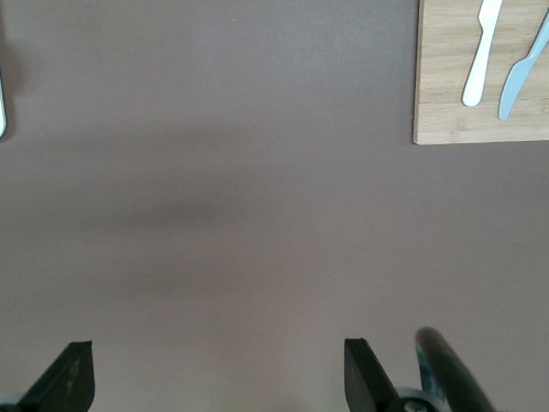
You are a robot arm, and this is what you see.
Looking at this photo, would you say the spot at pixel 250,33 is nearer to the camera than the spot at pixel 423,290? Yes or no?

yes

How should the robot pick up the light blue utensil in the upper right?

Close the gripper gently across its narrow width and lift it straight up.

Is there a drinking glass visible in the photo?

No

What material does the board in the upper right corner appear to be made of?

Wood or bamboo

